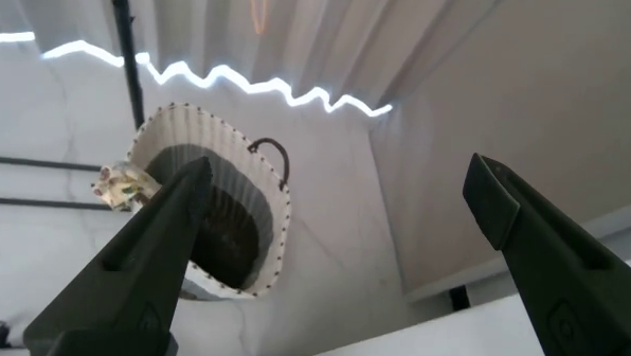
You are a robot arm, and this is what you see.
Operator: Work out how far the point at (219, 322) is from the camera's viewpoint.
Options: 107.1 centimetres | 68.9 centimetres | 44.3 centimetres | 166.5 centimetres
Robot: 107.1 centimetres
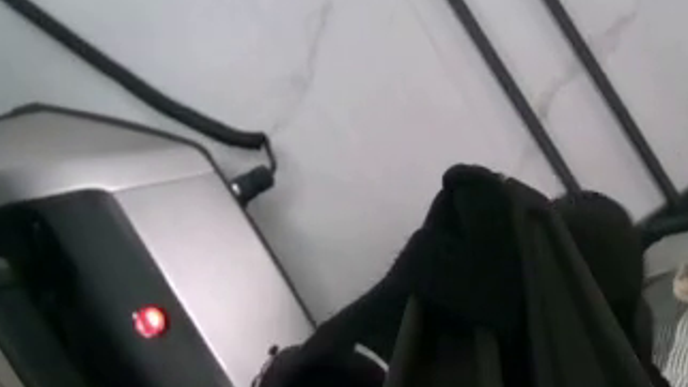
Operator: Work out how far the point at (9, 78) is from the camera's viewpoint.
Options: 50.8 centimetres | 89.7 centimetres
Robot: 89.7 centimetres
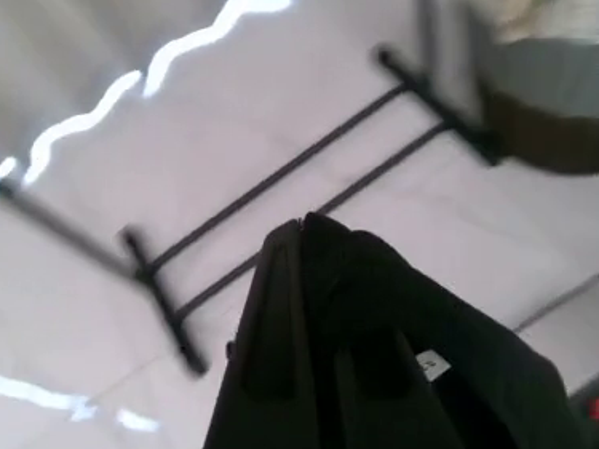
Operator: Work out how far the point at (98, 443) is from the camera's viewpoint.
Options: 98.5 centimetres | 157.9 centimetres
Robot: 98.5 centimetres
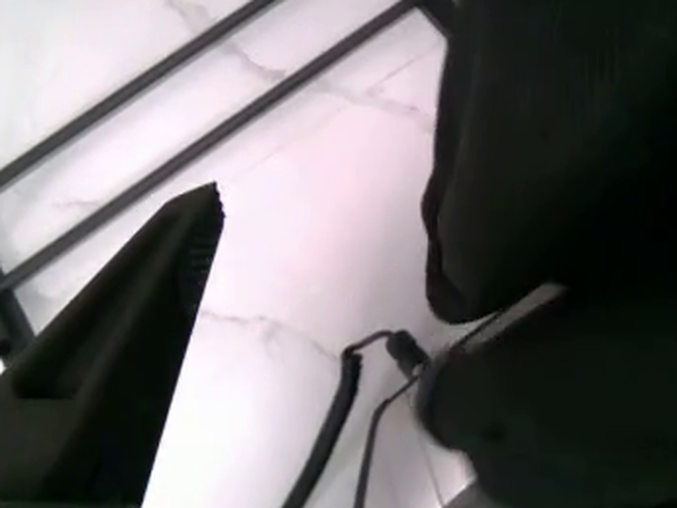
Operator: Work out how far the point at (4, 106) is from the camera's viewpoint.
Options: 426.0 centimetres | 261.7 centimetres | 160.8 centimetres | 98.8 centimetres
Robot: 98.8 centimetres
